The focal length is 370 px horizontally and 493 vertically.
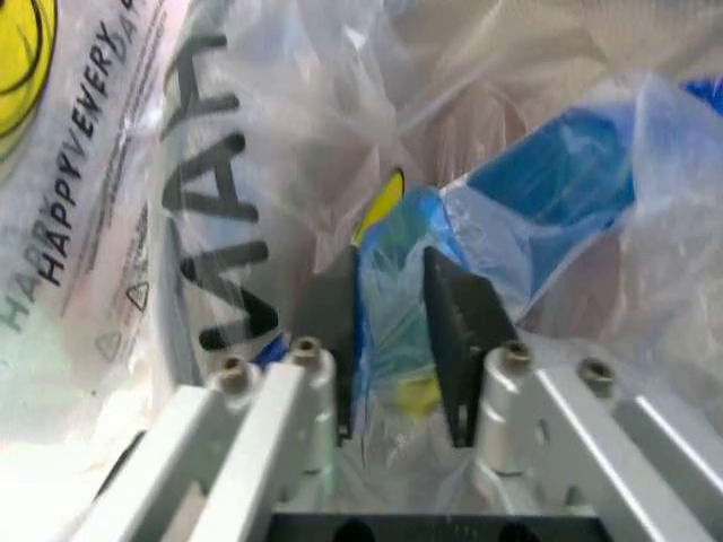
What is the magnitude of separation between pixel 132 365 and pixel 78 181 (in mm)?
114

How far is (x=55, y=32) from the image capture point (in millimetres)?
249

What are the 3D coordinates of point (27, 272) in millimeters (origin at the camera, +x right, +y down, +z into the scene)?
(-222, 0, 242)

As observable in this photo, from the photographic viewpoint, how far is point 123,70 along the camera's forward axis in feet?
0.94

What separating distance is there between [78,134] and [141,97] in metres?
0.05

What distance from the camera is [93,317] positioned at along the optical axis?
276mm

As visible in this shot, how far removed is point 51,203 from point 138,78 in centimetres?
9.9

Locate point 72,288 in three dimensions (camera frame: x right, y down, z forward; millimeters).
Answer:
(-209, 9, 264)

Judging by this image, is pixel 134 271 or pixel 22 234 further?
pixel 134 271

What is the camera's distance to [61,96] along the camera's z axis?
25.6 centimetres

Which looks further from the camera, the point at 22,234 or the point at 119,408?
the point at 119,408

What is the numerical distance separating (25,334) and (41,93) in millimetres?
123

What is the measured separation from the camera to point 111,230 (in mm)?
286

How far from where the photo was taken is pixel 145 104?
30.2cm

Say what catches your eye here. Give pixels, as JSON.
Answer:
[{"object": "bag", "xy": [395, 316]}]

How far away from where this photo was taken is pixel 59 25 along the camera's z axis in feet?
0.82

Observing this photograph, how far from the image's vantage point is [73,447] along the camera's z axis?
10.89 inches
